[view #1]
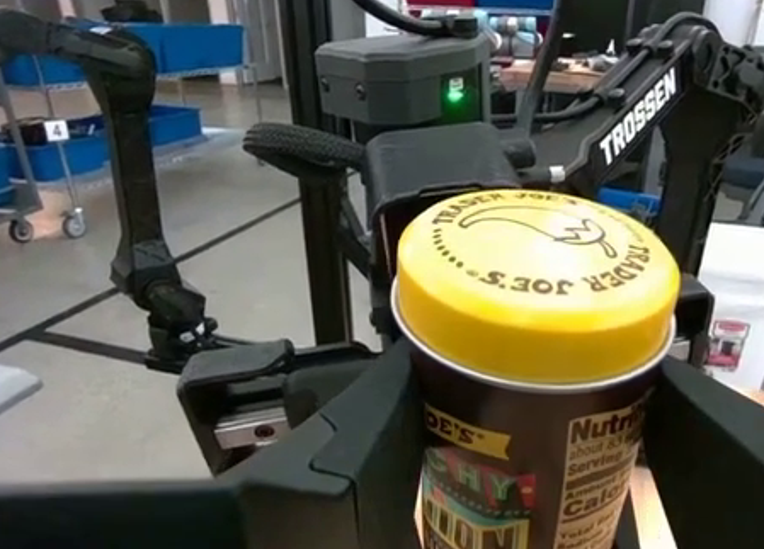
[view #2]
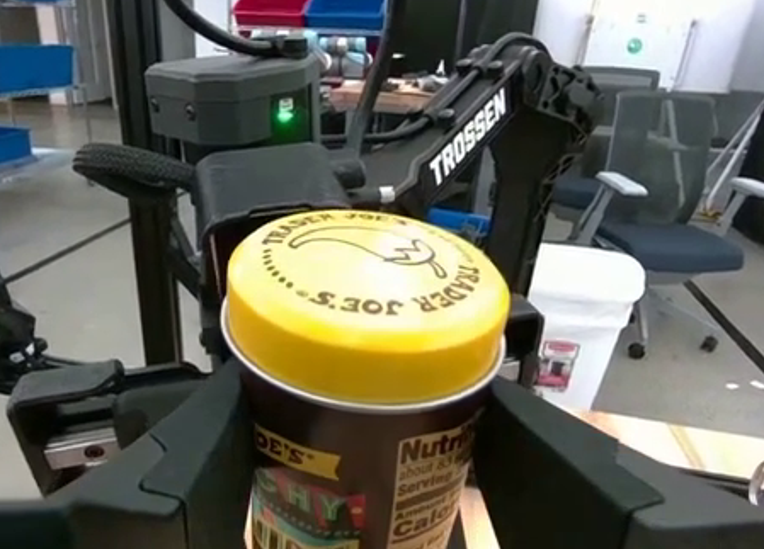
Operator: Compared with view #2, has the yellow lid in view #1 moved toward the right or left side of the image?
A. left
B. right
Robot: B. right
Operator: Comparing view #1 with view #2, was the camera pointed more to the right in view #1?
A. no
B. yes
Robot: A. no
